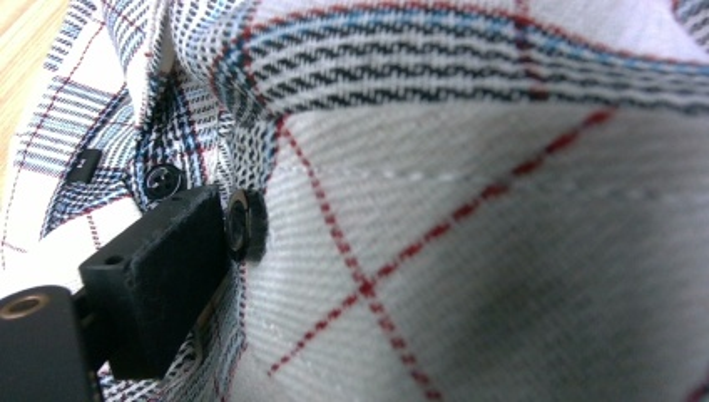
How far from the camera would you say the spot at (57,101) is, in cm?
The depth is 13.4 cm.

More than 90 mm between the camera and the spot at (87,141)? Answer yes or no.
yes

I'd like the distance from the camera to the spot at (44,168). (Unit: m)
Approximately 0.133 m.

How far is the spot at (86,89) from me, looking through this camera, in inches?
Roughly 5.3 in.

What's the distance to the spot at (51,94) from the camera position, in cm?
That's 13.4 cm.

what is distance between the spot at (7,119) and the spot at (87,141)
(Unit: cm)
They're about 4.9 cm apart.

